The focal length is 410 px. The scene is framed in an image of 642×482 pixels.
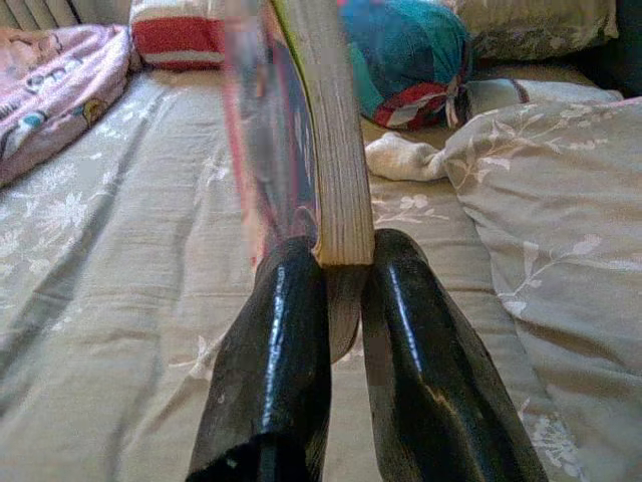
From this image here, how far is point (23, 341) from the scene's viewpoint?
427 millimetres

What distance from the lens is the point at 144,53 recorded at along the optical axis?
0.906 meters

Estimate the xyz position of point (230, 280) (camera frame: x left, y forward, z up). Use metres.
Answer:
(0.106, 0.477, -0.050)

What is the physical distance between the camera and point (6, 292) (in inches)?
18.88

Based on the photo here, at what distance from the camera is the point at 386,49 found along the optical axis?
57.3 cm

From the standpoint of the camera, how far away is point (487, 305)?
0.418 meters

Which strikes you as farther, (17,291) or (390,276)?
(17,291)

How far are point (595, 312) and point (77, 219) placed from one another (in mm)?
627

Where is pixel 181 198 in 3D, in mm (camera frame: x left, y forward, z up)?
(206, 596, 61)

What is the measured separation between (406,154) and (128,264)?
0.404m

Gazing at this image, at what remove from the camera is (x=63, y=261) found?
0.510 meters

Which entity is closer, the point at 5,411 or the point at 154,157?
the point at 5,411

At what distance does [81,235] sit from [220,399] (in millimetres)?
575

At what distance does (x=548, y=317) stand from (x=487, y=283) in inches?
4.02

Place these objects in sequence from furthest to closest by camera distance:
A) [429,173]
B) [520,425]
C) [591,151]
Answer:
[429,173]
[591,151]
[520,425]

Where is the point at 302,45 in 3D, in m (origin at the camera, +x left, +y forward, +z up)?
(0.003, 0.087, 0.043)

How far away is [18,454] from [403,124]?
24.24 inches

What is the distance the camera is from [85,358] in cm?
41.1

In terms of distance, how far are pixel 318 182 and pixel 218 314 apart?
0.386 meters

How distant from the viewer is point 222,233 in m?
0.537

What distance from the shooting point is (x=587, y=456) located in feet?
0.961

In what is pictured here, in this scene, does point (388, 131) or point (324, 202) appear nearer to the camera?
point (324, 202)

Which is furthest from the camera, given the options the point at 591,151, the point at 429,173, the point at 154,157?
the point at 154,157
